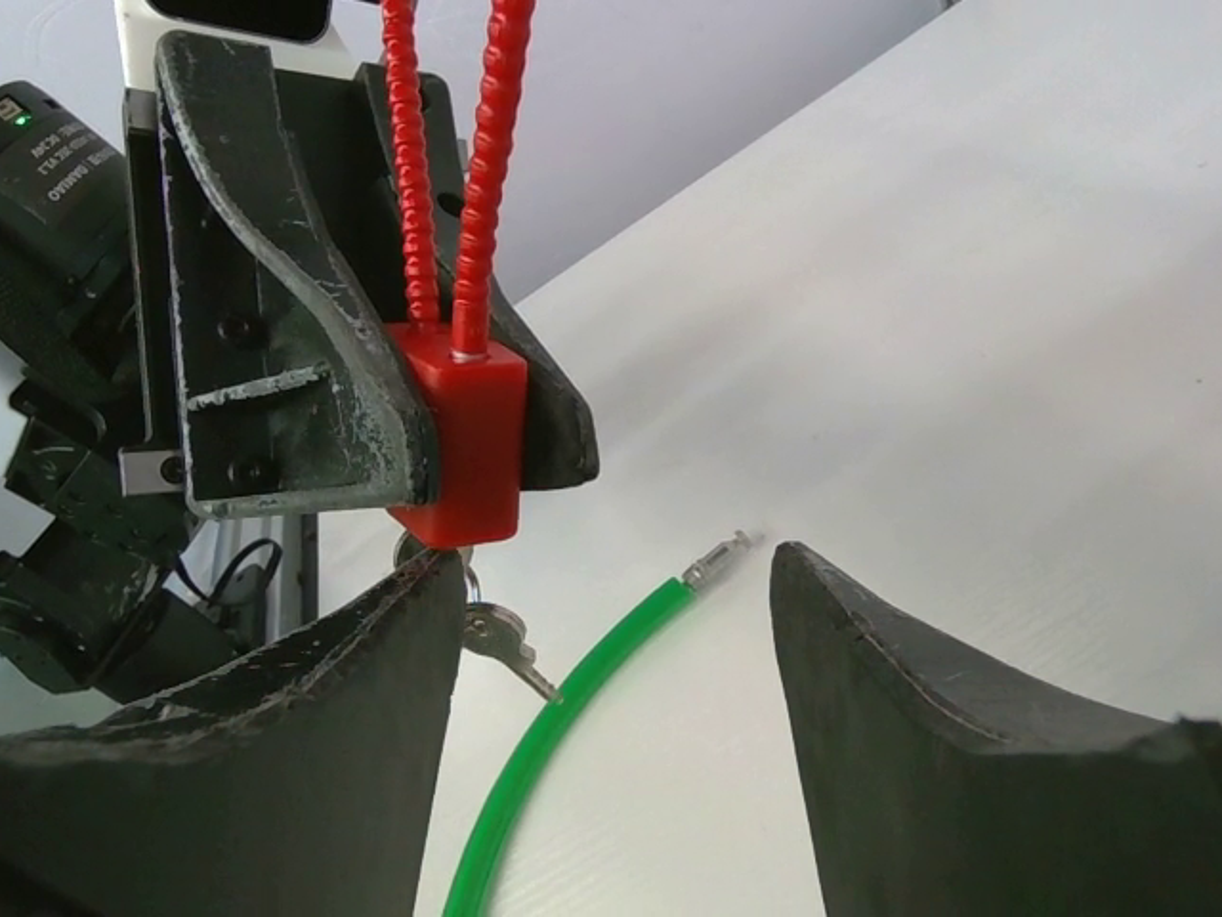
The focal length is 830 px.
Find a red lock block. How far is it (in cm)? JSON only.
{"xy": [470, 390], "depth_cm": 12.5}
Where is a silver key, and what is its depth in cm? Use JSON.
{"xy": [493, 629], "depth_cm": 15.7}
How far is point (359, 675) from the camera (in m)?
0.093
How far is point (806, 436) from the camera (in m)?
0.397
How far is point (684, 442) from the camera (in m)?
0.440
